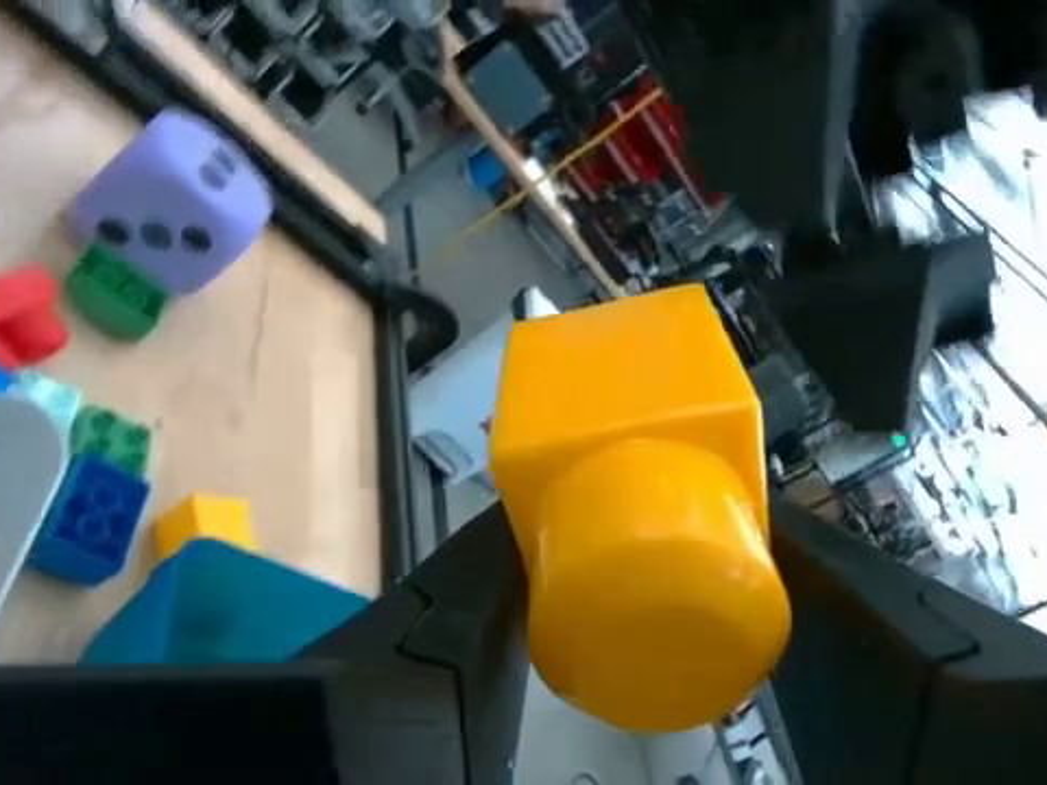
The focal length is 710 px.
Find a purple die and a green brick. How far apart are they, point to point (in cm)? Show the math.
Purple die: at (175, 206), depth ≈ 39.1 cm
Green brick: at (116, 297), depth ≈ 38.0 cm
Difference in the image plane ≈ 5.9 cm
Depth difference = 39.1 − 38.0 = 1.1 cm
Distance = √(difference in the image plane² + depth difference²) = √(5.9² + 1.1²) = 6.0 cm
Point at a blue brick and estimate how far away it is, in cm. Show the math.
Location: (81, 544)
Opposite edges: (67, 578), (117, 466)
Size in the image = √((117 − 67)² + (578 − 466)²) = 123 px
True size ≈ 5.2 cm
Depth = focal length × true size / size in the image = 710 × 5.2 / 123 = 30.0 cm
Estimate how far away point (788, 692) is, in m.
0.09
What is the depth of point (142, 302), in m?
0.39
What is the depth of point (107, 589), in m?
0.31
